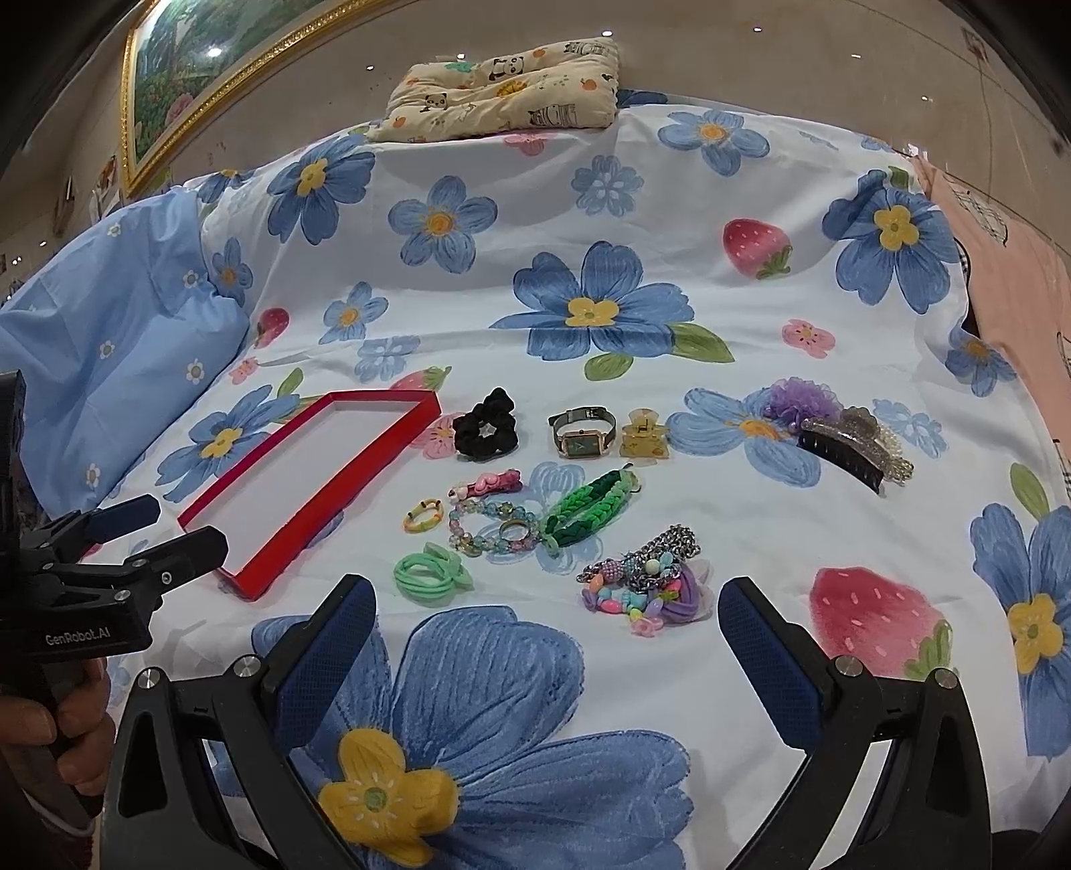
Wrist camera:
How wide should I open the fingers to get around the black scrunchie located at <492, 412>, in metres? 0.059 m.
